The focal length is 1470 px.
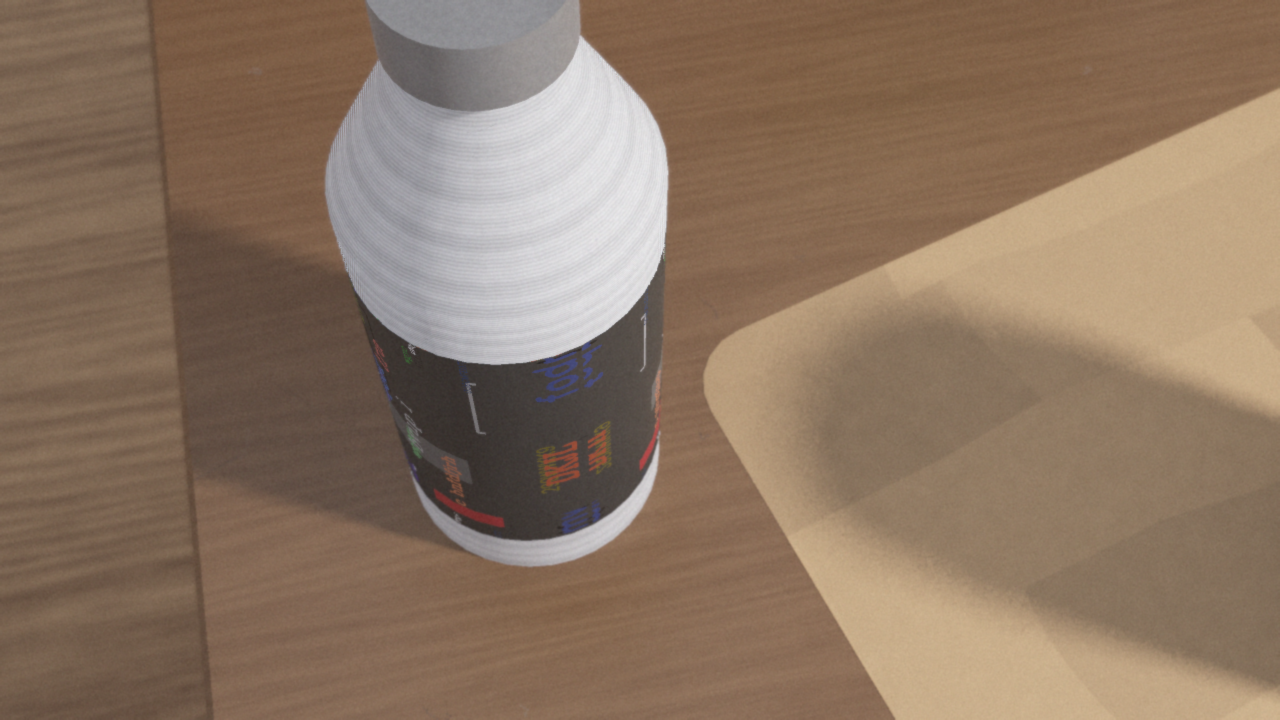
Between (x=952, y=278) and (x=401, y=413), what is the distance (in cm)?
14.9

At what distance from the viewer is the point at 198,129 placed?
382 millimetres

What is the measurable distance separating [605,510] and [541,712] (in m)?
0.04

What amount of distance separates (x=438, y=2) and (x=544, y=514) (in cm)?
12.8

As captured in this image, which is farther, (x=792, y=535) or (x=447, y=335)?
(x=792, y=535)

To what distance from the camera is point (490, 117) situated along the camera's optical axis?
0.691 feet

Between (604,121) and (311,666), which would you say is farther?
(311,666)

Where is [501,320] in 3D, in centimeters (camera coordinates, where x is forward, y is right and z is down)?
(23.1, -2.2, -0.6)

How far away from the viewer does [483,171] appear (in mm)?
215

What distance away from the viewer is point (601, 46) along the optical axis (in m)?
0.40

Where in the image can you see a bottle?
(508, 270)

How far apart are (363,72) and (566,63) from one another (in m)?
0.20

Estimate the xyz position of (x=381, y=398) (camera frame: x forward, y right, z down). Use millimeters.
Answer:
(344, -61, 9)

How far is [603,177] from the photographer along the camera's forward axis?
0.741 feet

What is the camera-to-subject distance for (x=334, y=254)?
36.3 centimetres

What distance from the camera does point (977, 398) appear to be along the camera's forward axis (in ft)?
1.13

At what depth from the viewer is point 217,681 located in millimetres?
311

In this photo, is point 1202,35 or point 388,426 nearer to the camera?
point 388,426
